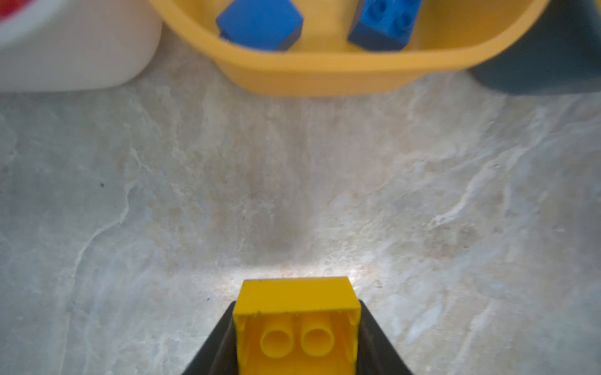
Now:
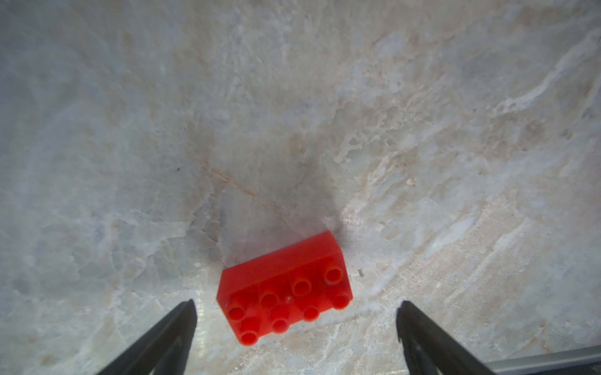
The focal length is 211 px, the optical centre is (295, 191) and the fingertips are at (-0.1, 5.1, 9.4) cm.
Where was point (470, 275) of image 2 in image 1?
[456, 356]
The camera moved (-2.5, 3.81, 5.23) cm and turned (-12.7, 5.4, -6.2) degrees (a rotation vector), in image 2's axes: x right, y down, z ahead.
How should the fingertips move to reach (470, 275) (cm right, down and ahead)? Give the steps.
Match in image 1: (456, 356)
Lens distortion: small
Without the rotation = (456, 356) rotated by (12.7, -5.4, 6.2) degrees = (396, 296)
Parallax in x = 396 − 470 = -74 px
Pixels from centre = 396 − 295 = 101 px
Depth = (focal length × move right − pixels from centre × move ahead) / parallax = (211 × (-2.5) − 101 × 5.23) / (-74) = (-527.5 − 528.23) / (-74) = -1055.73 / (-74) = 14.3 cm
Right of the camera ≈ 11.9 cm
Down from the camera ≈ 5.3 cm
Offset = (right, down, depth) − fingertips = (11.9, 5.3, 14.3) − (-0.1, 5.1, 9.4) = (12.0, 0.2, 4.9) cm
Between the fingers? no
